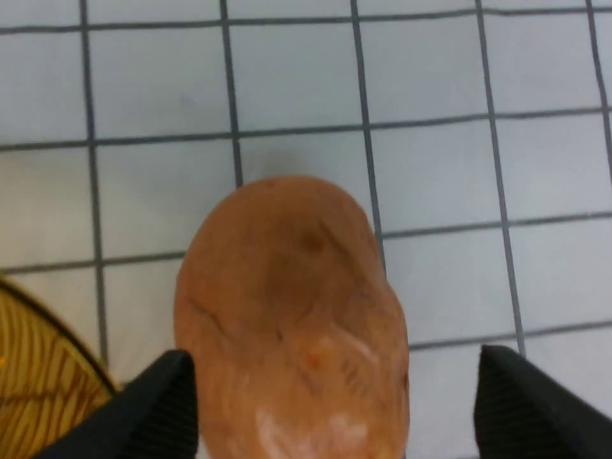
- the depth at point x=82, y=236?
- Its depth is about 20.6 cm.
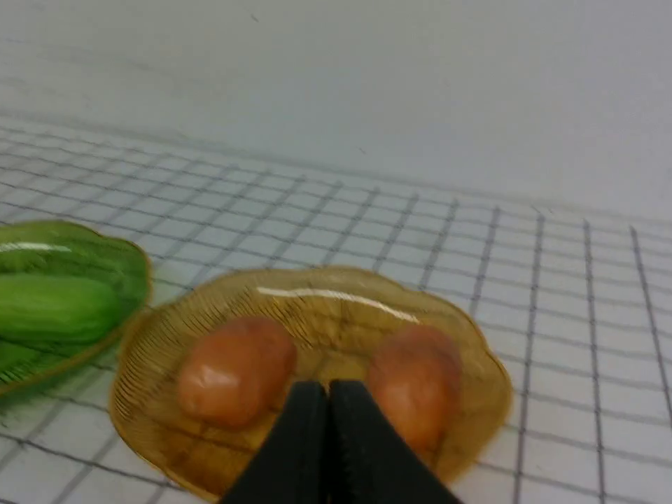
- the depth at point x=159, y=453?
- Its depth is about 36.3 cm.
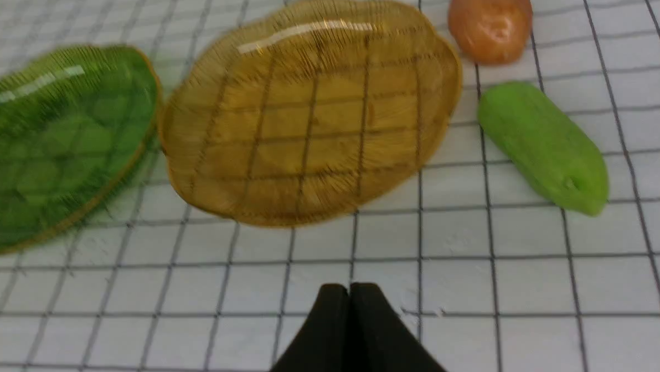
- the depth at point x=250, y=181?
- Its depth is about 42.1 cm.
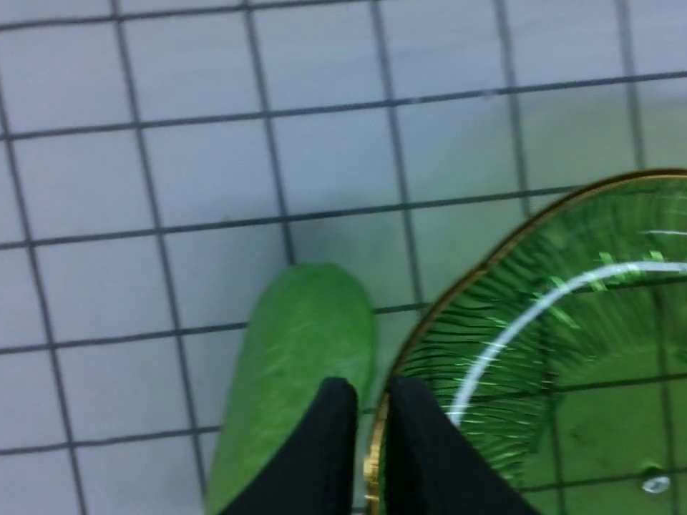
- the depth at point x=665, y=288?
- Its depth is about 25.8 cm.
